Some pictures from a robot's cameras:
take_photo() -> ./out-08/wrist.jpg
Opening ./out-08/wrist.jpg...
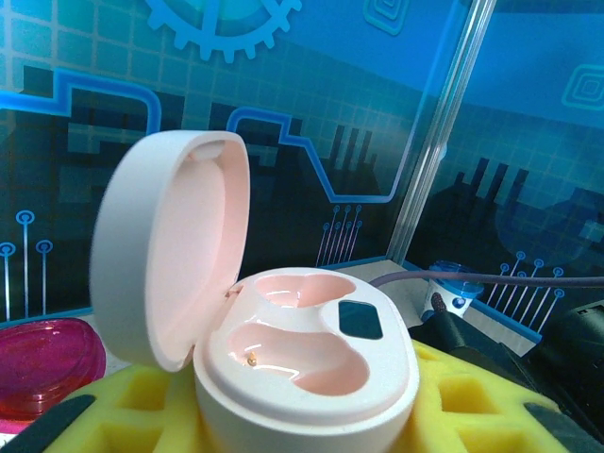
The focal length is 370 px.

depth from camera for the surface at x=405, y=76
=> About 75.7cm
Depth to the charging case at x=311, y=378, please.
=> About 6.3cm
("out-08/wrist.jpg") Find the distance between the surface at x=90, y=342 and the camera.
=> About 29.3cm
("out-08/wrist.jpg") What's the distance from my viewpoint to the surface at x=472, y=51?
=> About 81.0cm
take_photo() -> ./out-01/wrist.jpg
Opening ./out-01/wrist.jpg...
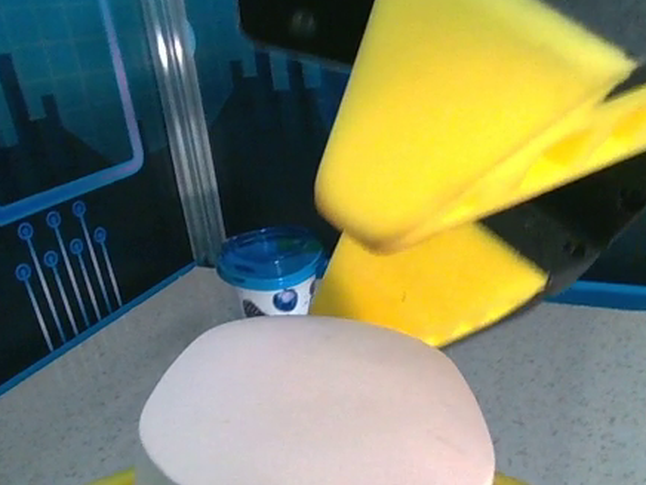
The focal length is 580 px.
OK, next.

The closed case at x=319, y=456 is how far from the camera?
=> About 5.3cm
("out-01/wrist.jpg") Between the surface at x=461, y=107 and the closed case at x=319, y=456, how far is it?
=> About 4.5cm
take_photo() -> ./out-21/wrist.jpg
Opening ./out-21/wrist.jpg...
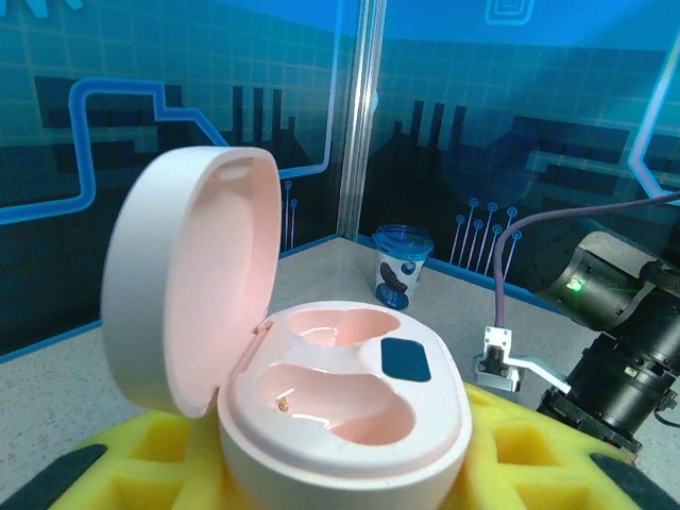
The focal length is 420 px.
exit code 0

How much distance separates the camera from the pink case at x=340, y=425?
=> About 6.5cm
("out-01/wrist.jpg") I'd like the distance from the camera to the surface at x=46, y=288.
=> About 61.6cm
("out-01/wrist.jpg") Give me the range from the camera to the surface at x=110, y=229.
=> About 69.3cm
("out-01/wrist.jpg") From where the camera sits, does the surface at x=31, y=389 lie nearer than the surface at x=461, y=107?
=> No
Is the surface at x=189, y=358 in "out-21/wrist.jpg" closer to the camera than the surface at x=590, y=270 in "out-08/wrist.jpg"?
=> Yes
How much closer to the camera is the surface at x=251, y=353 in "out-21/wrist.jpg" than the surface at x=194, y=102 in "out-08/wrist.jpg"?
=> 42.7cm
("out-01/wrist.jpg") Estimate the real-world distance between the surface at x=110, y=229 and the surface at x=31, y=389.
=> About 22.5cm
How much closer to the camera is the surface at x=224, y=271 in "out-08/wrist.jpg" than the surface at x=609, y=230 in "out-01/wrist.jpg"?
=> 5.6cm
